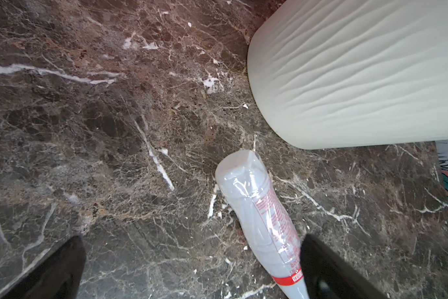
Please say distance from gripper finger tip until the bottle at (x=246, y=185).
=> About 13.4 centimeters
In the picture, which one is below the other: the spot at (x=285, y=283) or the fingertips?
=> The spot at (x=285, y=283)
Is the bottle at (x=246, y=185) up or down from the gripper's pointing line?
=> Down
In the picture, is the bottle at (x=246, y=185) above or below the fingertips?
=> Above
